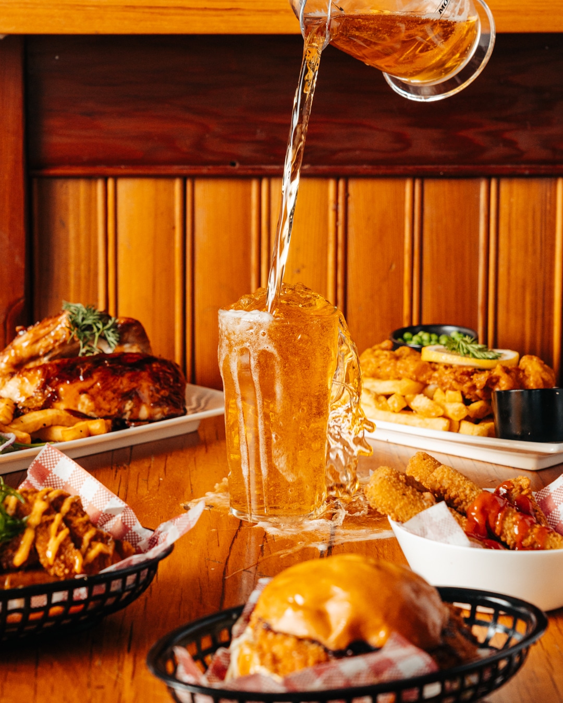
What's the distance from my viewpoint to the burger in basket at x=346, y=617? Reply in plain English.
=> In this image, the depth of the burger in basket at x=346, y=617 is roughly 21.0 inches.
Which is further into the scene, the battered fish fillet at x=454, y=373 or the surface at x=372, y=278? Reply in plain English.
=> Measured from the camera, the farther of the battered fish fillet at x=454, y=373 and the surface at x=372, y=278 is the surface at x=372, y=278.
Tell me how far into the scene the lemon slice at x=468, y=361 sits, measured from the camera. Reply in plain English.
=> The image puts the lemon slice at x=468, y=361 at a depth of 40.0 inches.
how far between the battered fish fillet at x=454, y=373 and the beer mug at x=290, y=405
Reply in plain English.
=> Between the battered fish fillet at x=454, y=373 and the beer mug at x=290, y=405, the distance is 10.4 inches.
i need the depth for the surface at x=529, y=132
Reply in plain English.
=> The distance from the camera to the surface at x=529, y=132 is 48.6 inches.
What's the distance from my viewpoint to the beer mug at x=290, y=405? Reply in plain English.
=> The image puts the beer mug at x=290, y=405 at a depth of 30.3 inches.
How much distance lies between the burger in basket at x=346, y=617 and the surface at x=529, y=132, point to point? Reply in plain English.
=> Straight-line distance, the burger in basket at x=346, y=617 to the surface at x=529, y=132: 32.0 inches.
